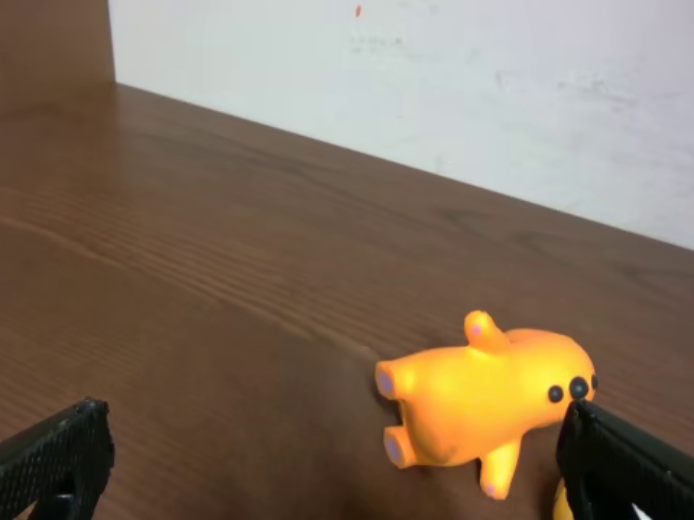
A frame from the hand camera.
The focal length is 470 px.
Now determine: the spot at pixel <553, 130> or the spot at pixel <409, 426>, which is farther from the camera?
spot at pixel <553, 130>
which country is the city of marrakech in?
marrakech is in morocco.
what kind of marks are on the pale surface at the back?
faint grey smudges and a small red spot
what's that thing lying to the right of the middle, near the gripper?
it's a small orange animal-shaped toy with black eyes and a black nose.
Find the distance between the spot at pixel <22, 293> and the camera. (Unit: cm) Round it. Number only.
33
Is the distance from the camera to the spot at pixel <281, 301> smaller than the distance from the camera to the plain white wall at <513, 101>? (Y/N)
Y
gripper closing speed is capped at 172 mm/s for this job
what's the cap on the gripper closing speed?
172 mm/s
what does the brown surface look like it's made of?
wood or wood veneer
